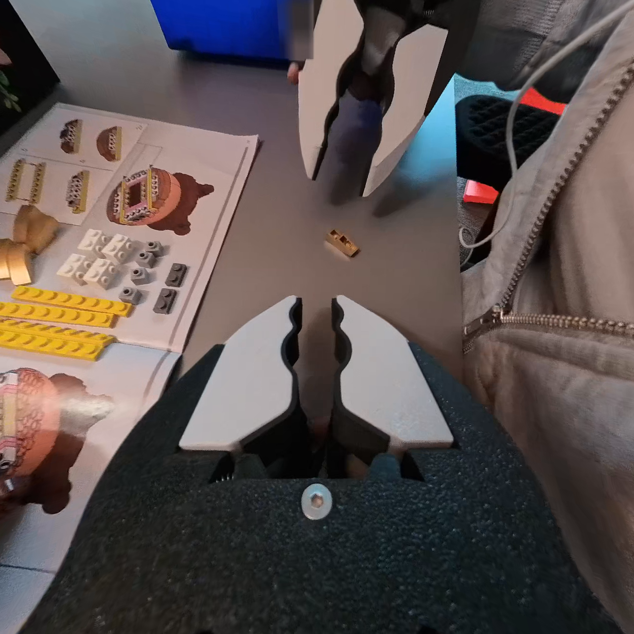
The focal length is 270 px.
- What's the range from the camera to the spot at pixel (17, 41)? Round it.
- 20 centimetres.
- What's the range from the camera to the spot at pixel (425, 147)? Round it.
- 25 centimetres.
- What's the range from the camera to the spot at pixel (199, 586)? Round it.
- 4 centimetres.
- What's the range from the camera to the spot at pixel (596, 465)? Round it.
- 9 centimetres.
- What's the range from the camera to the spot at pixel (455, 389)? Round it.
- 8 centimetres.
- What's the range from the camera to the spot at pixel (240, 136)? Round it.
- 23 centimetres.
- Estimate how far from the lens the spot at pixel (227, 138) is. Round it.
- 23 centimetres.
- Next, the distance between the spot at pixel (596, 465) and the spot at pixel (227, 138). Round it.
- 31 centimetres.
